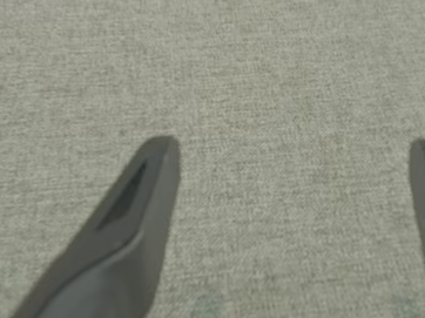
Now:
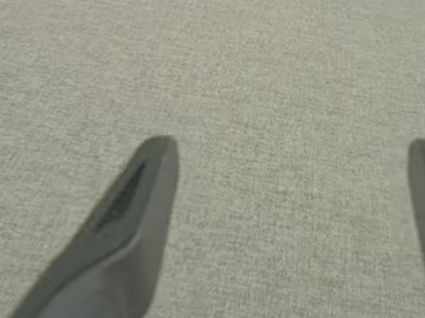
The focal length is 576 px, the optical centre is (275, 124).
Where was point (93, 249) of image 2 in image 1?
on the gripper
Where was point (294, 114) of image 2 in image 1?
[60, 230]
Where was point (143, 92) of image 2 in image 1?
out of view
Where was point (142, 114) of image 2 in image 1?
out of view
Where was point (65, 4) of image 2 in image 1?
out of view
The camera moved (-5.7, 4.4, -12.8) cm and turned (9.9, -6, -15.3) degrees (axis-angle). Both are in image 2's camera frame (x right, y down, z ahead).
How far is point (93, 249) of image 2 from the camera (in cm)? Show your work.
Same point in image 1: it moves with the camera, so can't triangulate
Depth by eye ~ 7.9 cm
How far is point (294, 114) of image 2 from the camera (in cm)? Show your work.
Same point in image 1: (60, 230)
Lens distortion: small
Without the rotation = (60, 230) rotated by (-9.9, 6, 15.3) degrees = (86, 276)
Disparity in x = 86 - 294 = -208 px
Pixels from centre = 86 - 275 = -189 px
Depth = (focal length * move right - pixels from centre * move ahead) / disparity = (576 * (-5.7) - (-189) * (-12.8)) / (-208) = (-3283.2 - 2419.2) / (-208) = -5702.4 / (-208) = 27.4 cm
